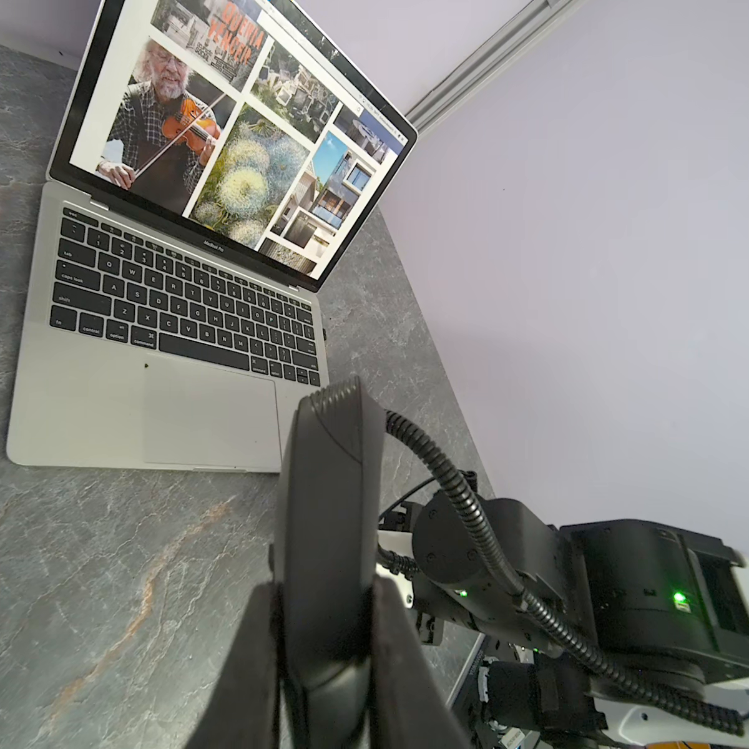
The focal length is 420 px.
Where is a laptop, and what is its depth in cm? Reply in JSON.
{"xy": [231, 149], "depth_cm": 38.3}
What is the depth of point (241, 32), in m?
0.329
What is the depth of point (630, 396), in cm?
63.9
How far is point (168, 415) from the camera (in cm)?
34.6
